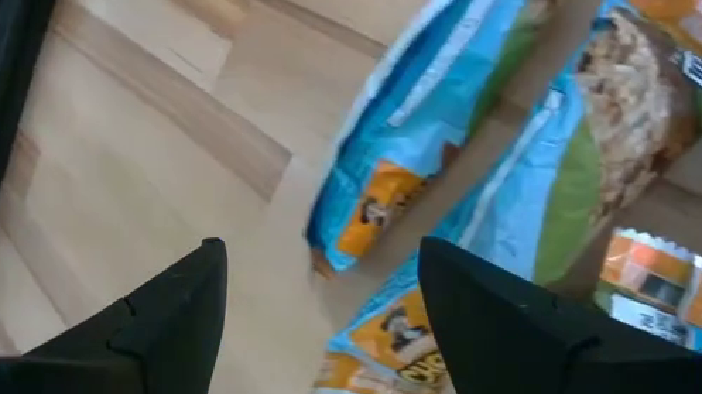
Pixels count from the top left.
**If the blue-and-green bar at <575, 157> were shoved sideways into the light blue bar at <441, 110>, which side of the blue-and-green bar at <575, 157> would take the hit, right or left, as the camera sees it?**
left

**To swap the blue-and-green bar at <575, 157> and the light blue bar at <441, 110>, which way should someone at the camera slide the blue-and-green bar at <575, 157>, right or left?**
left

**Which way does the orange-labelled bar at <658, 284> travel if it's shoved inward, toward the photo's middle, left or right?**
left

**If the orange-labelled bar at <658, 284> had to be moved to sit on the centre marker, should it go left or right?**
left

